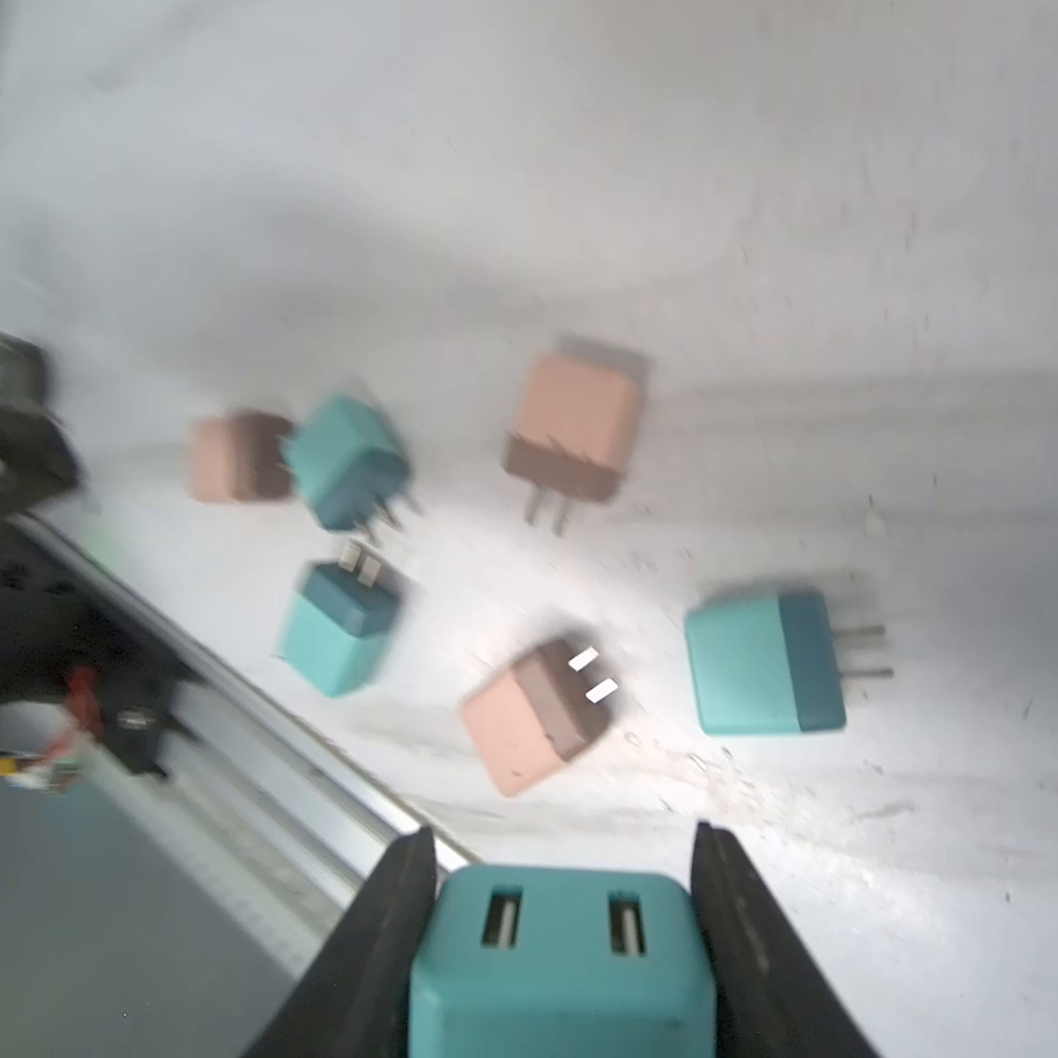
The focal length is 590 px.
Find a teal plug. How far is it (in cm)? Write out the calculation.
Position in the image: (563, 960)
Opposite edges: (414, 961), (709, 961)
Span in the image = 709 - 414 = 295 px
True span ≈ 3.5 cm
Distance = focal length × true span / span in the image = 590 × 3.5 / 295 = 7.0 cm
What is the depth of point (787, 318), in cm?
21.4
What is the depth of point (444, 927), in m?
0.074
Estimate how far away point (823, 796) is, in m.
0.205
